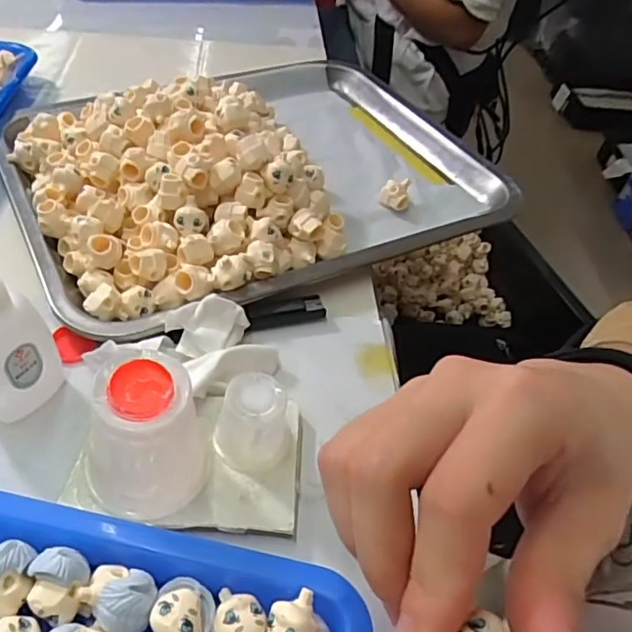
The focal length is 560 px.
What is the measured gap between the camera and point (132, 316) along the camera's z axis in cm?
31.3

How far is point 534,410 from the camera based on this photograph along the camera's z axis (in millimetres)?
158

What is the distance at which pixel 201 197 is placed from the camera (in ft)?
1.149

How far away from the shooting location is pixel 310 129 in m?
0.503

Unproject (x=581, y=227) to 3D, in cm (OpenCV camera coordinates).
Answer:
(76.1, -25.9, 179.2)

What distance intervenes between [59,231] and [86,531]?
0.193 meters

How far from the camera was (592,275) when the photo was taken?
1633 mm

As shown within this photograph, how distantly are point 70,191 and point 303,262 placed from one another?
160mm

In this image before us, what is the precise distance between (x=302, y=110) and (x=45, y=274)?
1.016 feet

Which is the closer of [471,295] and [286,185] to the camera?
[286,185]

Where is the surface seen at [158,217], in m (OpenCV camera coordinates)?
(-0.101, -0.062, 0.342)

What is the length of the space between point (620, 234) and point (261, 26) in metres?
1.424

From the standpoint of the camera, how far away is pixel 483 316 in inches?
28.30

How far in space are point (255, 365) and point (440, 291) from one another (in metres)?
0.472

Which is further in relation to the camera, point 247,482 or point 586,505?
point 247,482

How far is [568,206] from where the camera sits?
184.2 cm

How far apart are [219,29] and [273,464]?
0.617 meters

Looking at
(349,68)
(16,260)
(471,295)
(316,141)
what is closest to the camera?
(16,260)

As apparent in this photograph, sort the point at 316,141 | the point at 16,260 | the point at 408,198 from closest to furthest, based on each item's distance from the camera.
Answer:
the point at 16,260
the point at 408,198
the point at 316,141

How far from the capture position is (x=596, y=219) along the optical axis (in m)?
1.810

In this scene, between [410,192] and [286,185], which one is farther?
[410,192]

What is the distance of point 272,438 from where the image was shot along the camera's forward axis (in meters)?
0.275

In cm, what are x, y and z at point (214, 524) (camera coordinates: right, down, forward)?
(-4.6, 9.3, 24.3)
